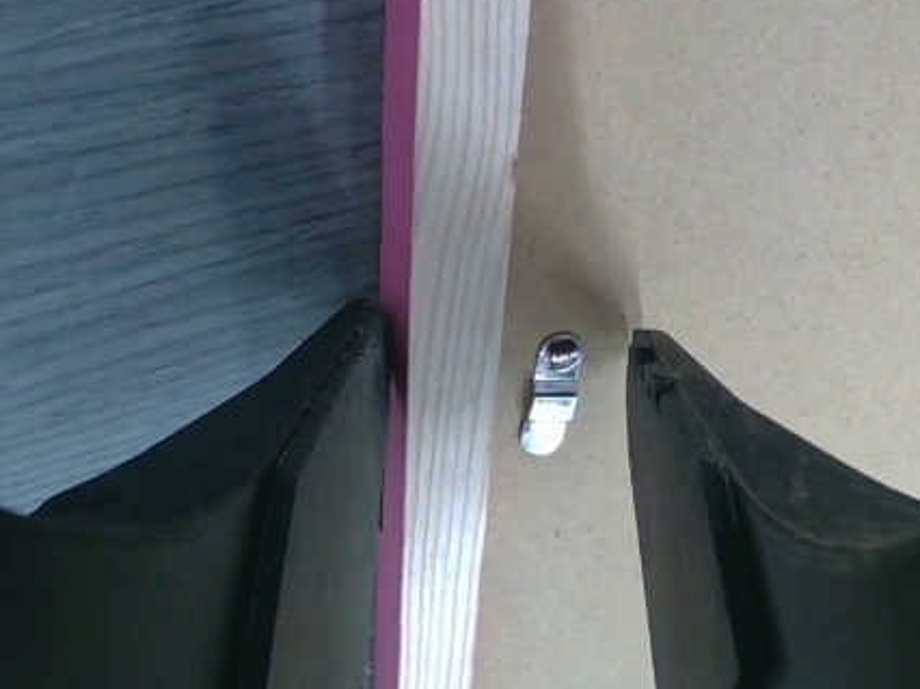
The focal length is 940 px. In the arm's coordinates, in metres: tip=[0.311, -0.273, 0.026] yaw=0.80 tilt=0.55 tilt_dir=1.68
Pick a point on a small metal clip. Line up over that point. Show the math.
Small metal clip: pixel (564, 355)
Going straight down, the gripper lands at: (515, 342)
Offset right in the picture ≈ 0.010 m
Offset up in the picture ≈ -0.008 m
Picture right, in the arm's axes = (cos(yaw), sin(yaw)) = (cos(0.80), sin(0.80)) = (0.697, 0.717)
Picture up, in the arm's axes = (-sin(yaw), cos(yaw)) = (-0.717, 0.697)
Move = offset right * picture right + offset up * picture up = 0.010 * (0.697, 0.717) + (-0.008) * (-0.717, 0.697) = (0.013, 0.002) m
Target = tip + move = (0.311, -0.273) + (0.013, 0.002) = (0.324, -0.271) m
Distance to move = sqrt(0.013^2 + 0.002^2) = 0.013 m
Lined up to begin with (within 0.02 m)? 0.013 < 0.02, so yes
